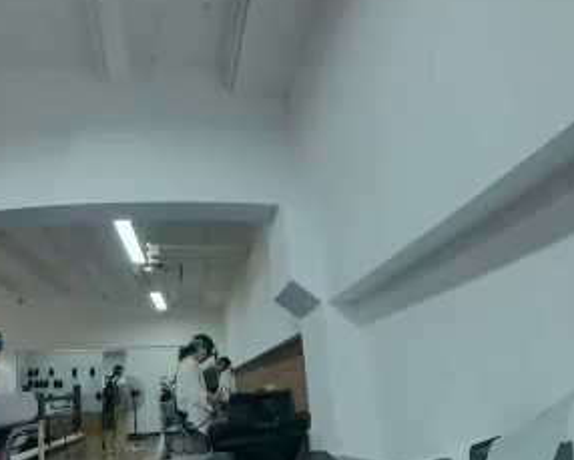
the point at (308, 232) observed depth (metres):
1.75
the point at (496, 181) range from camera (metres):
0.68
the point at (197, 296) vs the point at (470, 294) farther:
point at (197, 296)
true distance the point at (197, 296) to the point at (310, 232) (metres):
4.39
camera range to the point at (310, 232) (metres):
1.75
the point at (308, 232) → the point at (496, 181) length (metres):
1.14
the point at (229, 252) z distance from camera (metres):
4.09
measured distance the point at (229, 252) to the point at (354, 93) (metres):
3.04
